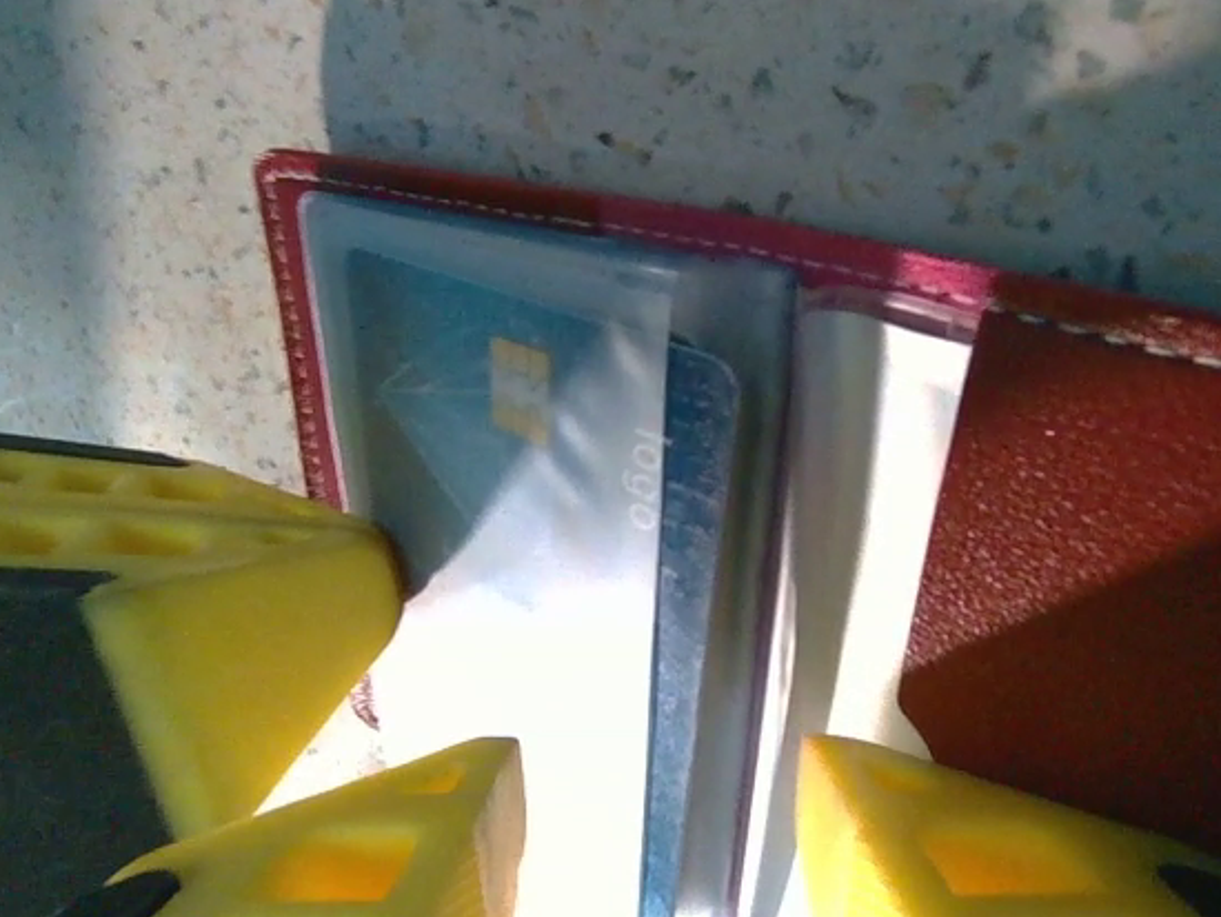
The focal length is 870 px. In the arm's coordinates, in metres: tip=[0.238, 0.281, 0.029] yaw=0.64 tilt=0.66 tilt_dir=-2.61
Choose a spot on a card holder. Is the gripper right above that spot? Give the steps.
Card holder: pixel (1128, 649)
Where the gripper would land: (700, 742)
Gap right in the image ≈ 0.039 m
Gap up in the image ≈ 0.027 m
Image right, in the arm's axes = (cos(yaw), sin(yaw)) = (cos(0.64), sin(0.64)) = (0.802, 0.597)
Image up, in the arm's axes = (-sin(yaw), cos(yaw)) = (-0.597, 0.802)
Move = gap right * image right + gap up * image up = 0.039 * (0.802, 0.597) + 0.027 * (-0.597, 0.802) = (0.015, 0.045) m
Goal = tip + move = (0.238, 0.281) + (0.015, 0.045) = (0.253, 0.326) m
Distance to move = sqrt(0.015^2 + 0.045^2) = 0.047 m
Lined up (within 0.02 m)? 0.047 >= 0.02, so no
